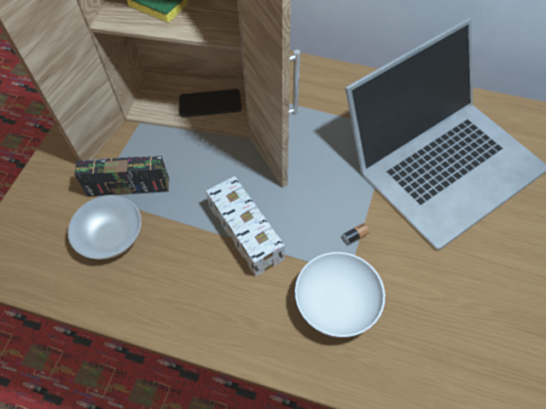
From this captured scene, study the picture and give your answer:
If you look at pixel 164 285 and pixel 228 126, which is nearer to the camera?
pixel 164 285

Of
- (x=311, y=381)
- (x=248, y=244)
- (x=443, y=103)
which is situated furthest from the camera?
(x=443, y=103)

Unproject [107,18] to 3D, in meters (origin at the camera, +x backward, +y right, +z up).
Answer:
(-1.030, -0.337, 0.379)

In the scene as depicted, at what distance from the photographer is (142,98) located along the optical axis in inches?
50.54

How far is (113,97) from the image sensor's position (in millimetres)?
1178

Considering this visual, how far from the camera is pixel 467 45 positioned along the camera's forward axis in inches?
45.34

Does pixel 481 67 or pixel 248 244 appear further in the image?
pixel 481 67

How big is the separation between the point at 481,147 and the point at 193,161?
67.3 centimetres

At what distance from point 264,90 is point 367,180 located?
332 millimetres

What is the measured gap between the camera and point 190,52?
122.6 cm

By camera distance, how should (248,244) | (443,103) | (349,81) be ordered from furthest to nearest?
(349,81), (443,103), (248,244)

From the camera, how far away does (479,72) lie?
136.2 centimetres

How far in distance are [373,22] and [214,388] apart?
4.277ft

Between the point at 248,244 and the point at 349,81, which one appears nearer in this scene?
the point at 248,244

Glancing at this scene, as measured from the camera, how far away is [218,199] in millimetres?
1052

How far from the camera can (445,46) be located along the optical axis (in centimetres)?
111.5

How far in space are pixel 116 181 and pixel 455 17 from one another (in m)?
0.904

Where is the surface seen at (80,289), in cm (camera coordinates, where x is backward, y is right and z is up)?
(-102.8, -39.0, -17.2)

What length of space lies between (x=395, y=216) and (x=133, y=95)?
0.705 meters

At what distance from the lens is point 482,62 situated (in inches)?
52.57

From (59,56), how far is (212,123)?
1.250 ft

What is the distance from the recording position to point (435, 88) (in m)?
1.154

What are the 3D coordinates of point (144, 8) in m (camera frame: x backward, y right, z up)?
(-1.023, -0.259, 0.397)
